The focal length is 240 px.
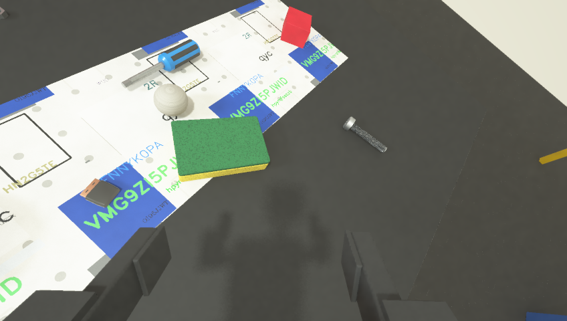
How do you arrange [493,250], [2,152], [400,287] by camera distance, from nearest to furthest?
1. [2,152]
2. [400,287]
3. [493,250]

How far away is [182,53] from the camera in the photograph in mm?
335

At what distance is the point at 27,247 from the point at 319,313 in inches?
11.46

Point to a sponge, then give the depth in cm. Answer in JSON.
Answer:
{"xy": [218, 147], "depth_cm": 28.8}

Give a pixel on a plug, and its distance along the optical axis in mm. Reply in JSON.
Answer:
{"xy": [100, 192], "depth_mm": 243}

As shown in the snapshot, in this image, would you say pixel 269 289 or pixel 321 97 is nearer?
pixel 269 289

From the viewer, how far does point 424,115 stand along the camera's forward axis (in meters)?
0.499

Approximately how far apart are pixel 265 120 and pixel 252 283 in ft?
0.717

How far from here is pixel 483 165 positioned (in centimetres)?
207.7

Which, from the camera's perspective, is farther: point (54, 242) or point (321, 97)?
point (321, 97)

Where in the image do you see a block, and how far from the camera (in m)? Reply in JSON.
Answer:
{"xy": [296, 27], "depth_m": 0.427}

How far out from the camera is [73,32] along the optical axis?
1.050ft

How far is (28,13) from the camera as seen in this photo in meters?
0.311

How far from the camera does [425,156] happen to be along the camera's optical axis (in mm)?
444

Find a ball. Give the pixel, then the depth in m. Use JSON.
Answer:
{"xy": [170, 99], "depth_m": 0.283}

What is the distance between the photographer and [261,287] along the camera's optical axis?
10.29 inches

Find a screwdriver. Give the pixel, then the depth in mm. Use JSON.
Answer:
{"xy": [168, 61], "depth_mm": 323}

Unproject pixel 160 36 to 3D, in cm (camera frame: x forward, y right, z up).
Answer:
(36.5, -18.7, 18.9)

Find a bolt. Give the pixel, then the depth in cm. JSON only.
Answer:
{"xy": [364, 134], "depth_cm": 39.4}

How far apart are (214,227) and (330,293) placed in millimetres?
157

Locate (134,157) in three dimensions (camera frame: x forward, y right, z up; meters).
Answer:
(0.276, -0.172, 0.003)

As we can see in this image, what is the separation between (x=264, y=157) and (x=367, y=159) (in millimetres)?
185

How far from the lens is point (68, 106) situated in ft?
0.909
